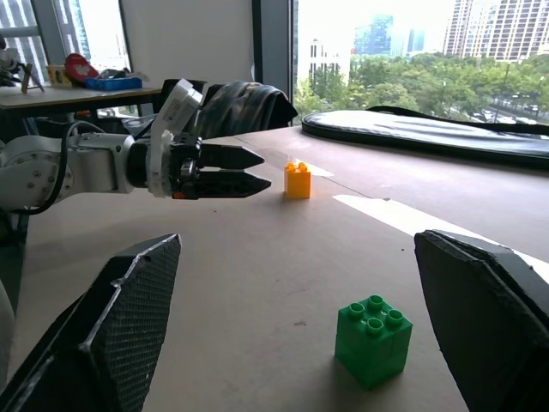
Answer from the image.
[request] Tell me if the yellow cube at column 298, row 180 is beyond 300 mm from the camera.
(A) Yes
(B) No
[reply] (A) Yes
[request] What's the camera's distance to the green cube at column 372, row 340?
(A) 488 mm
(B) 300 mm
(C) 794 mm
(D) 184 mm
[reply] (D) 184 mm
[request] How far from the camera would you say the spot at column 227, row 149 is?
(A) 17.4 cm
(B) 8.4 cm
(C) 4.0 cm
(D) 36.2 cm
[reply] (D) 36.2 cm
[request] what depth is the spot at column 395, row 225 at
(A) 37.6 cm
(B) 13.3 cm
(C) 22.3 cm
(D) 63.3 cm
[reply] (A) 37.6 cm
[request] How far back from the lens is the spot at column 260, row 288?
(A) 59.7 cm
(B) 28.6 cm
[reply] (B) 28.6 cm
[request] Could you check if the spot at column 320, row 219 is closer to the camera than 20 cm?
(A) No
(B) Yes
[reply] (A) No
